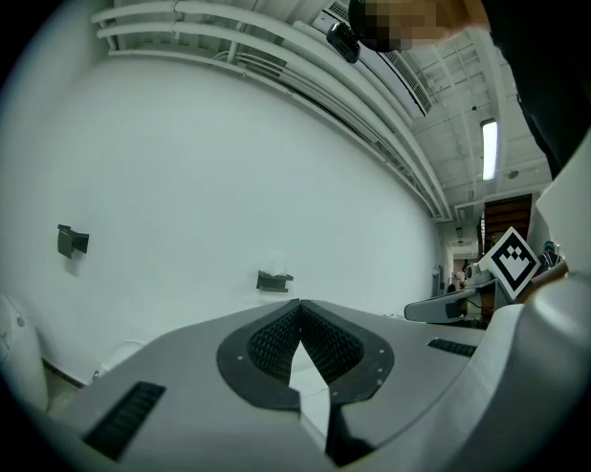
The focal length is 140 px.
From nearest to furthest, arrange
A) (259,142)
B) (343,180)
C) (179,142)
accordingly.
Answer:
(179,142)
(259,142)
(343,180)

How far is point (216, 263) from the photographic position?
0.667 metres

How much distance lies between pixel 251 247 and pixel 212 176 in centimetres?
43.6

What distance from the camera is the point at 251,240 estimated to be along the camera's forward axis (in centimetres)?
75.7

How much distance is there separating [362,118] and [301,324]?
1748 mm

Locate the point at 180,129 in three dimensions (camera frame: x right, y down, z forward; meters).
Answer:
(-0.650, -0.594, 0.570)

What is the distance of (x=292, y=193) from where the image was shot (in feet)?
2.921

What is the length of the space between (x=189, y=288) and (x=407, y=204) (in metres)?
2.652

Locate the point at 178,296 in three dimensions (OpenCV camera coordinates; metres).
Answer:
(-0.569, 0.297, 0.565)

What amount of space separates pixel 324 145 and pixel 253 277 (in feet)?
3.673

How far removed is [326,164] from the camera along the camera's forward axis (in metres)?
1.050

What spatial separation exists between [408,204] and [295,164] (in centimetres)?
199.3

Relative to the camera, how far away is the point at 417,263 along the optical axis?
1.966 meters

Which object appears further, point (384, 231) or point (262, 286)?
point (384, 231)

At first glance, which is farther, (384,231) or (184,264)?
(384,231)

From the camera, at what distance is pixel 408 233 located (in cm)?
178.2

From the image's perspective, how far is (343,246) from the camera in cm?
108.7

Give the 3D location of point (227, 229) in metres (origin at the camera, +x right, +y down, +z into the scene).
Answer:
(-0.349, -0.031, 0.699)

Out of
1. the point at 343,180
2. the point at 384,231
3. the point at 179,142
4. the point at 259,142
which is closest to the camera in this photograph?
the point at 179,142

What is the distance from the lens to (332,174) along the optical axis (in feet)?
3.514

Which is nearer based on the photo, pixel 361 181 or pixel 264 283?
pixel 264 283

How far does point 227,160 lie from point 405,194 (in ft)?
7.773

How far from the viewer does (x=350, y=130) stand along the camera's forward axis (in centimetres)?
118.1
